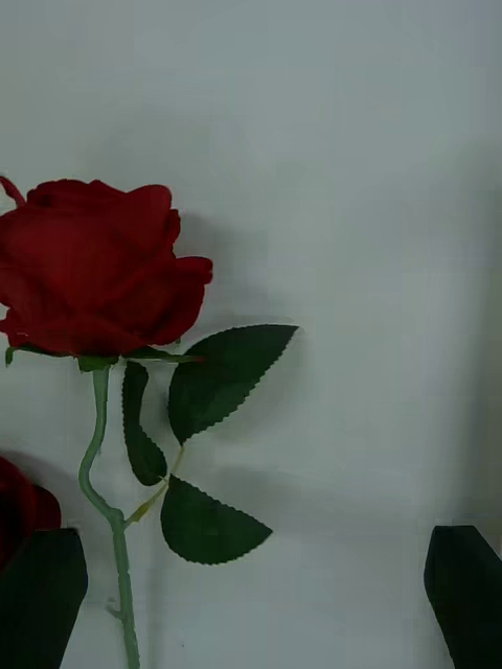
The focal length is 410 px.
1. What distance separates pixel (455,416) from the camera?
That's 7.7 inches.
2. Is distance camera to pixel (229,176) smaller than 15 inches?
Yes.
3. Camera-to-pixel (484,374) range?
Somewhere near 7.5 inches.
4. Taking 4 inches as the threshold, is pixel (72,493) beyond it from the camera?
Yes.
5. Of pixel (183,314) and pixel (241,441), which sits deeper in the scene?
I think pixel (241,441).
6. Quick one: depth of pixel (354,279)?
7.3 inches, roughly.
